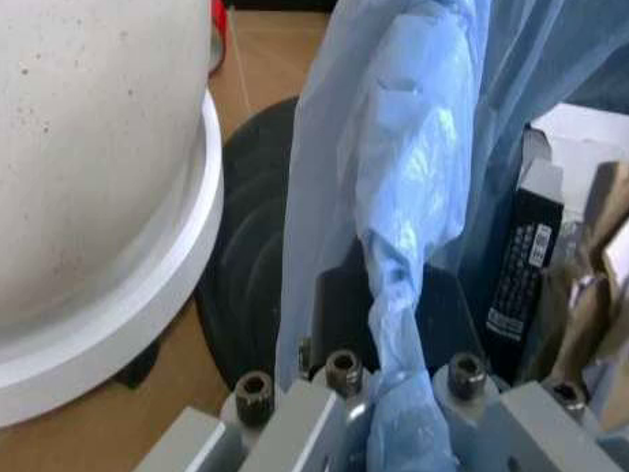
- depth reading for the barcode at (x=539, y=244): 177 millimeters
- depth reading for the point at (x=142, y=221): 338 millimeters
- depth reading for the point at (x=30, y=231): 258 millimeters
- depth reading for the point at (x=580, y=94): 174 millimeters
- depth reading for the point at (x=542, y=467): 70 millimeters
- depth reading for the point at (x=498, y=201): 190 millimeters
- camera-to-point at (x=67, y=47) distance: 225 millimeters
